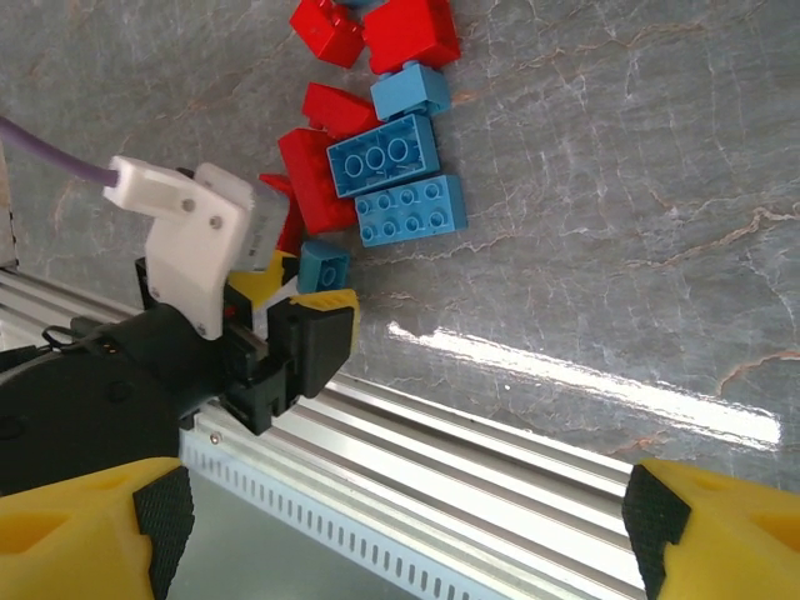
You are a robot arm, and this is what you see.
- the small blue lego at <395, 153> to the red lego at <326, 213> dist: 5.7 centimeters
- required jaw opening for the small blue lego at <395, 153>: 3.4 centimeters
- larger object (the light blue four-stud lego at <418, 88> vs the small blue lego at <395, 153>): the small blue lego
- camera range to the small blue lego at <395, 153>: 28.2 centimeters
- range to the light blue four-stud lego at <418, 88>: 25.6 centimeters
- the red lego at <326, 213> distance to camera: 30.2 centimeters
